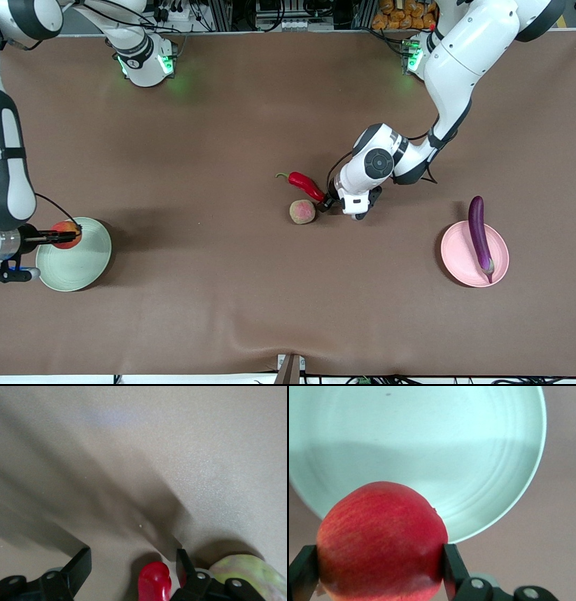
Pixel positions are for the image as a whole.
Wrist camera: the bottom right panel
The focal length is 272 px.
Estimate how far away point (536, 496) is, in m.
0.275
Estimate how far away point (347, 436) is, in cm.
25.4
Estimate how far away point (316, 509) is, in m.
0.264
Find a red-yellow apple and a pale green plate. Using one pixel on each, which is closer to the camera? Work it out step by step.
Red-yellow apple: at (382, 545), depth ~ 14.4 cm
Pale green plate: at (409, 412), depth ~ 24.5 cm
Compare the depths: 14.4 < 24.5
Answer: red-yellow apple
